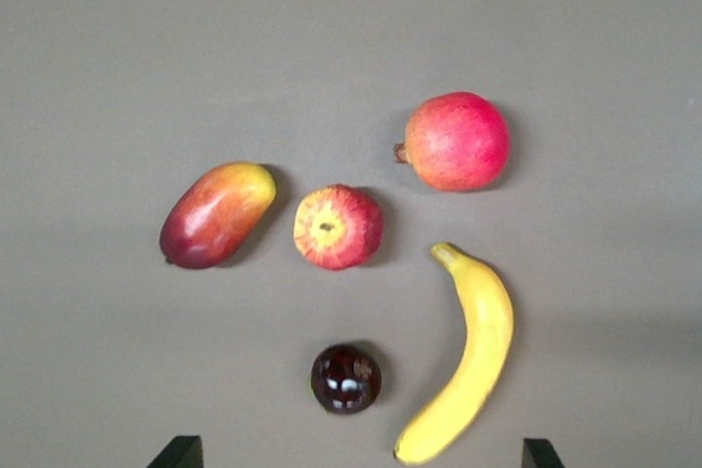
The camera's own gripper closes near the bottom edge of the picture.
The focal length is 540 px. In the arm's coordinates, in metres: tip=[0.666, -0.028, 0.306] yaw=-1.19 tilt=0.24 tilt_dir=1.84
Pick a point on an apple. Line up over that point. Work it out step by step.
Apple: at (337, 226)
Spot straight below the gripper: (463, 319)
Gap right in the image ≈ -0.090 m
Gap up in the image ≈ 0.075 m
Image right, in the arm's axes = (cos(yaw), sin(yaw)) = (cos(-1.19), sin(-1.19)) = (0.372, -0.928)
Image up, in the arm's axes = (-sin(yaw), cos(yaw)) = (0.928, 0.372)
Move = gap right * image right + gap up * image up = -0.090 * (0.372, -0.928) + 0.075 * (0.928, 0.372) = (0.036, 0.111) m
Target = tip + move = (0.666, -0.028) + (0.036, 0.111) = (0.702, 0.083) m
Distance to move = sqrt(0.036^2 + 0.111^2) = 0.117 m
Lined up before moving (within 0.02 m)? 0.117 >= 0.02, so no
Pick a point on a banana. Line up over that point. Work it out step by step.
Banana: at (468, 354)
Spot straight below the gripper: (463, 319)
Gap right in the image ≈ 0.004 m
Gap up in the image ≈ -0.028 m
Image right, in the arm's axes = (cos(yaw), sin(yaw)) = (cos(-1.19), sin(-1.19)) = (0.372, -0.928)
Image up, in the arm's axes = (-sin(yaw), cos(yaw)) = (0.928, 0.372)
Move = gap right * image right + gap up * image up = 0.004 * (0.372, -0.928) + (-0.028) * (0.928, 0.372) = (-0.024, -0.014) m
Target = tip + move = (0.666, -0.028) + (-0.024, -0.014) = (0.642, -0.042) m
Distance to move = sqrt((-0.024)^2 + (-0.014)^2) = 0.028 m
Lined up before moving (within 0.02 m)? 0.028 >= 0.02, so no
